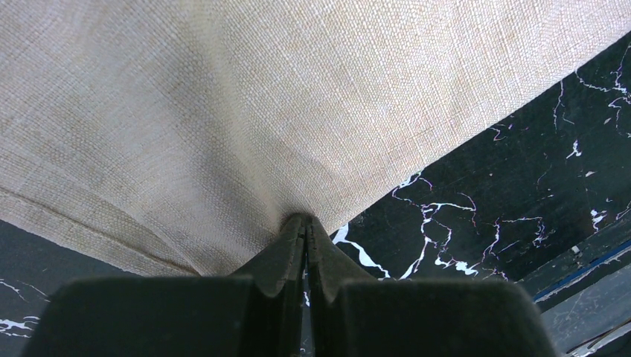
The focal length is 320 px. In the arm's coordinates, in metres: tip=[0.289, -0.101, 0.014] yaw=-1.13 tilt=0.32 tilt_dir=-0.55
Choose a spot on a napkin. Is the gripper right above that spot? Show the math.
Napkin: at (224, 111)
Spot straight below the gripper: (304, 219)
Error right in the picture ≈ -0.027 m
Error up in the picture ≈ 0.062 m
Picture right, in the arm's axes = (cos(yaw), sin(yaw)) = (cos(-1.13), sin(-1.13)) = (0.427, -0.904)
Picture up, in the arm's axes = (-sin(yaw), cos(yaw)) = (0.904, 0.427)
Move = error right × picture right + error up × picture up = -0.027 × (0.427, -0.904) + 0.062 × (0.904, 0.427) = (0.045, 0.051) m
Goal = tip + move = (0.289, -0.101) + (0.045, 0.051) = (0.334, -0.050) m
Length of the move = √(0.045² + 0.051²) = 0.068 m
Lined up (within 0.02 m)? 0.068 ≥ 0.02, so no
